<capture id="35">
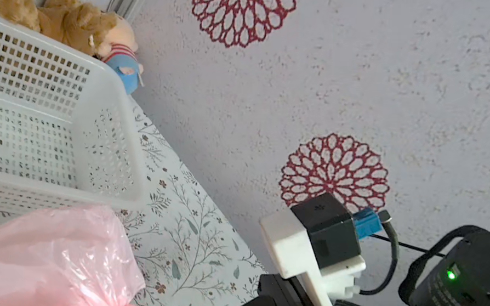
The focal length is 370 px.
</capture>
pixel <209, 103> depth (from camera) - 794 mm.
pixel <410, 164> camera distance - 689 mm.
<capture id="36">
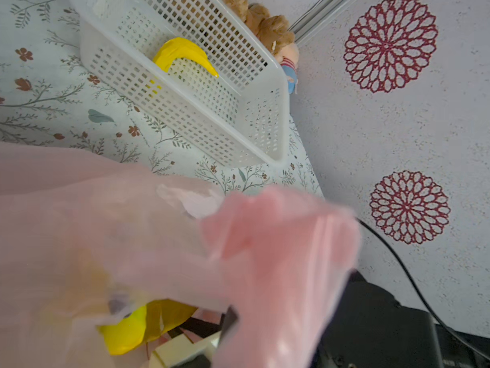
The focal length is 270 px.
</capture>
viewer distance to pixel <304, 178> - 641 mm.
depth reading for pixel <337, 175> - 758 mm.
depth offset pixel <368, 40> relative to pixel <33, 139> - 375 mm.
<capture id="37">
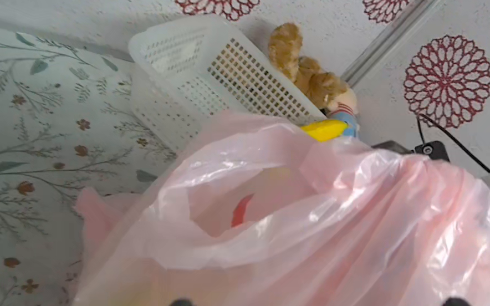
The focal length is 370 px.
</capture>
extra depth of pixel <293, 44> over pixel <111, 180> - 150 mm.
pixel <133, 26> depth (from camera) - 641 mm.
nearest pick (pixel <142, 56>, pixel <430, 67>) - Pixel <142, 56>.
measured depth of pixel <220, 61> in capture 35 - 773 mm.
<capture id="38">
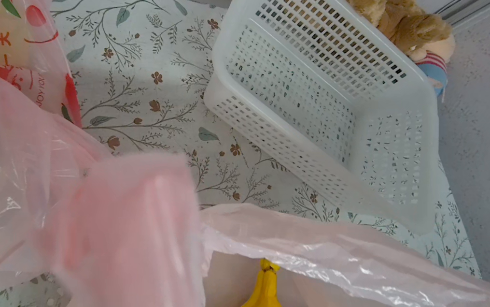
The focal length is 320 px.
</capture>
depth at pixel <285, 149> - 434 mm.
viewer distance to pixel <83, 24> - 369 mm.
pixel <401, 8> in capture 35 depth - 665 mm.
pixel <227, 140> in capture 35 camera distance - 794 mm.
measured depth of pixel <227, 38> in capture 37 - 672 mm.
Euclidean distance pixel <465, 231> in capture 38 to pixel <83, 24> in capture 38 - 759 mm.
